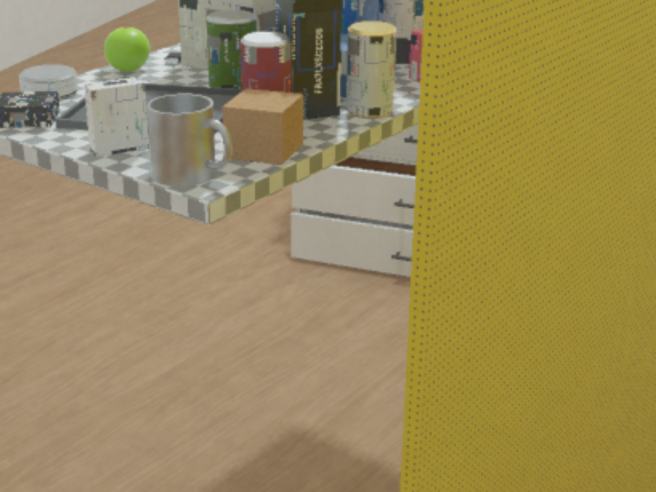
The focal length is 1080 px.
<question>is the surface at (31, 103) closer than 3.2 m to the camera</question>
<answer>Yes.</answer>
<question>Depth comparison between the surface at (406, 50) and the surface at (384, 90): which is farther?</question>
<answer>The surface at (406, 50), I'd say.</answer>
<question>Please determine how far apart the surface at (384, 90) and the surface at (406, 50) are. [m]</question>
<answer>Looks like 0.28 m.</answer>
<question>What's the camera's distance to the can at (226, 45)? [m]</question>
<answer>It's about 1.58 m away.</answer>
<question>please estimate depth for the surface at (284, 60)
[m]</question>
<answer>That's 1.43 m.</answer>
